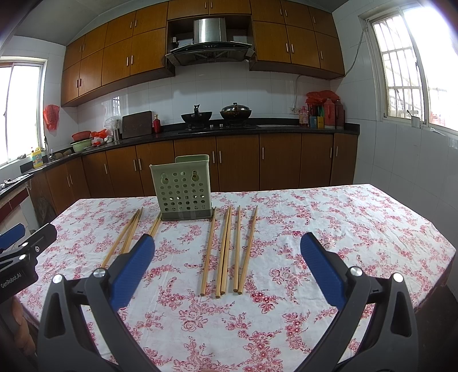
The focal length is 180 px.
1. distance camera the pale green perforated utensil holder at (182, 182)
[centimeters] A rough figure will do.
38cm
2. is the pale green perforated utensil holder at (182, 182) thinner than 8cm across
Yes or no?
No
